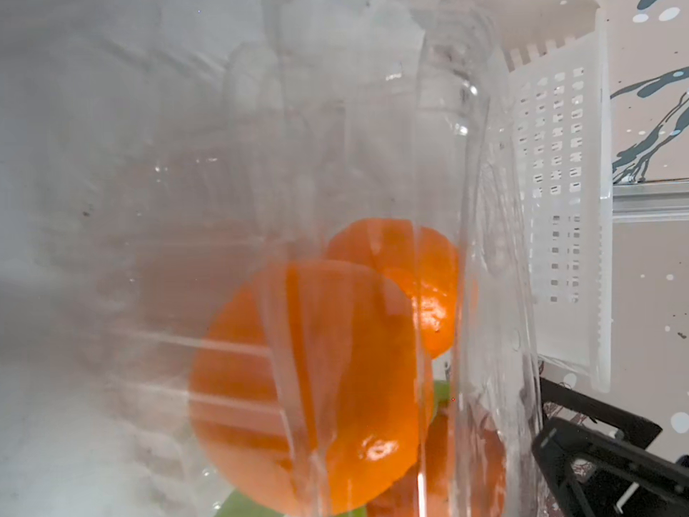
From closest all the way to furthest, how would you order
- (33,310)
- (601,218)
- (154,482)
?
(33,310) → (154,482) → (601,218)

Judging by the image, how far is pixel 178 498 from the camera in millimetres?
151

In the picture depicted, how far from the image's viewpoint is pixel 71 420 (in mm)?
128

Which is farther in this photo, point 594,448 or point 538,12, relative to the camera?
point 538,12

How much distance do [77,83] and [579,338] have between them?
0.885 feet

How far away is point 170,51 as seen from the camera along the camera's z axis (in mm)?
154

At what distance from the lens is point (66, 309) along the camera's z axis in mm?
128

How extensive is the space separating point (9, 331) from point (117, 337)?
0.076ft

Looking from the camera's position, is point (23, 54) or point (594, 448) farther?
point (594, 448)

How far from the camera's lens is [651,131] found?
1.547 ft

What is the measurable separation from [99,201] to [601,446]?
0.546 feet

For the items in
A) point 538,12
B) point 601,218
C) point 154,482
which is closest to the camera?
point 154,482

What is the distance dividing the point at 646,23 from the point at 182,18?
0.348m

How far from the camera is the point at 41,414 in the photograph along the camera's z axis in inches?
4.85

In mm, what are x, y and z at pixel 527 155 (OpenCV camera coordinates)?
(138, -73, 346)

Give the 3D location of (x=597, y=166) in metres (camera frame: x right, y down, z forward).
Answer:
(0.167, -0.058, 0.294)

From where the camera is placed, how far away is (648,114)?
44.5cm

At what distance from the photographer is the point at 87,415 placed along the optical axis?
0.131m

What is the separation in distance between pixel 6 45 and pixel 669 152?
59.0cm

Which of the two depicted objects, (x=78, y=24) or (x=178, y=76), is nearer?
(x=78, y=24)

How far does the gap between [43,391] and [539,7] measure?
1.208ft

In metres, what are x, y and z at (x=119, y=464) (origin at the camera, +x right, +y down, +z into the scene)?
(-0.055, 0.050, 0.137)

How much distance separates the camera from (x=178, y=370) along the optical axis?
0.500 feet
